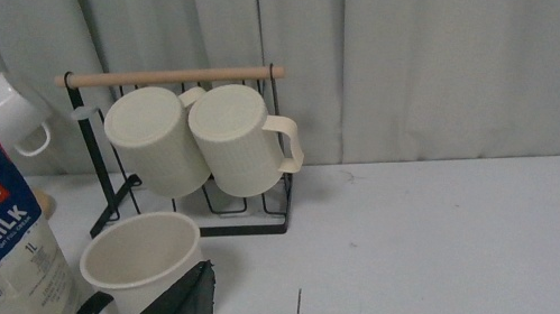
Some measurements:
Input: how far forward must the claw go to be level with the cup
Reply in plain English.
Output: I'd say 24.4 centimeters.
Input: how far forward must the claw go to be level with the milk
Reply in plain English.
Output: I'd say 17.4 centimeters.
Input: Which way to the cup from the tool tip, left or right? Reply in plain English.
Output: The cup? left.
